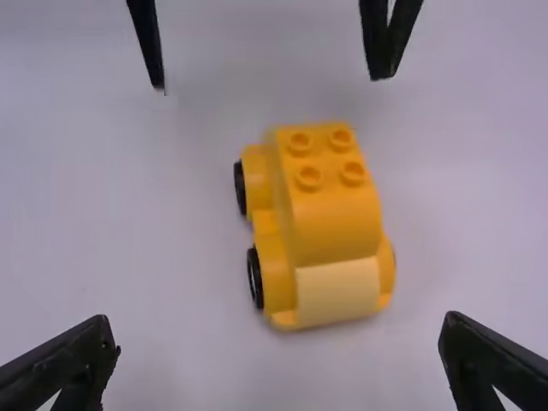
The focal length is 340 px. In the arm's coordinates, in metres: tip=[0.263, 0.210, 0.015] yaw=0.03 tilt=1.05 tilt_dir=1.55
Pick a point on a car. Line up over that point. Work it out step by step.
Car: pixel (330, 218)
Going straight down, the gripper lands at: (266, 366)
Error right in the picture ≈ 0.019 m
Error up in the picture ≈ 0.041 m
Picture right, in the arm's axes = (cos(yaw), sin(yaw)) = (cos(0.03), sin(0.03)) = (1.000, 0.030)
Picture up, in the arm's axes = (-sin(yaw), cos(yaw)) = (-0.030, 1.000)
Move = error right × picture right + error up × picture up = 0.019 × (1.000, 0.030) + 0.041 × (-0.030, 1.000) = (0.018, 0.042) m
Target = tip + move = (0.263, 0.210) + (0.018, 0.042) = (0.281, 0.252) m
Length of the move = √(0.018² + 0.042²) = 0.046 m
Lined up already (within 0.02 m)? 0.046 ≥ 0.02, so no
